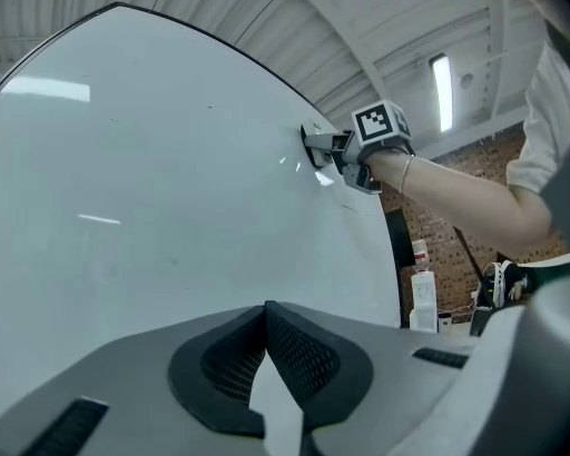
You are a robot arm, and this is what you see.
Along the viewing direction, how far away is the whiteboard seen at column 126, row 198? 9.9 cm.
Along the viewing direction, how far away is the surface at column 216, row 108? 18.9 cm.
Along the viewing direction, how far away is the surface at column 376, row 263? 48.1 cm.
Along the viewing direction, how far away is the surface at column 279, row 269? 20.2 cm.
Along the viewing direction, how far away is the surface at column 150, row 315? 9.5 cm.
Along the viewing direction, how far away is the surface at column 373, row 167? 27.0 cm.
